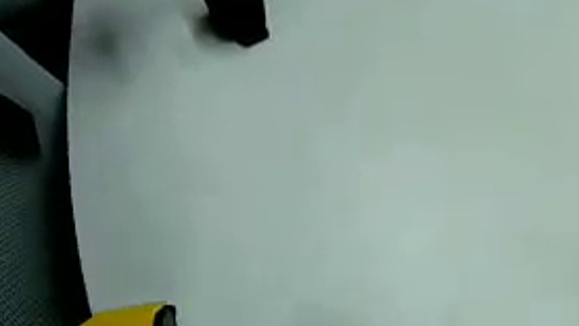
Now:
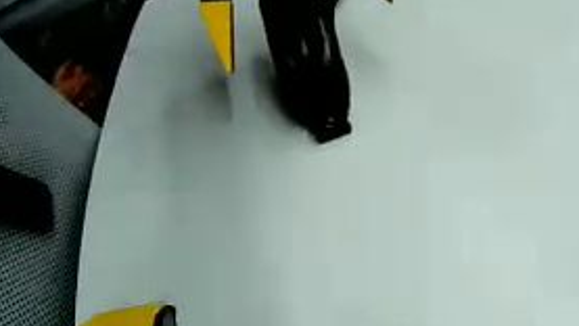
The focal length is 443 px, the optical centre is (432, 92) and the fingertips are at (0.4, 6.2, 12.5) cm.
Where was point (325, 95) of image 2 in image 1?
[246, 20]
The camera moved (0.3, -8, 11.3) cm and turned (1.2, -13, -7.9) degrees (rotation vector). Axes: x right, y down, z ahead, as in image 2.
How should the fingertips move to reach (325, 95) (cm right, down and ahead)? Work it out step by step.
In image 1: (246, 20)
Lens distortion: too large to triangulate
Estimated depth ≈ 29.2 cm
Right of the camera = (x - centre x) · depth / focal length = (325 - 432) · 29.2 / 443 = -7.1 cm
Down from the camera = (y - centre y) · depth / focal length = (95 - 92) · 29.2 / 443 = 0.2 cm
Offset = (right, down, depth) - fingertips = (-7.1, 0.2, 29.2) - (0.4, 6.2, 12.5) = (-7.5, -6.0, 16.7) cm
Is that point where the fingertips would close? no
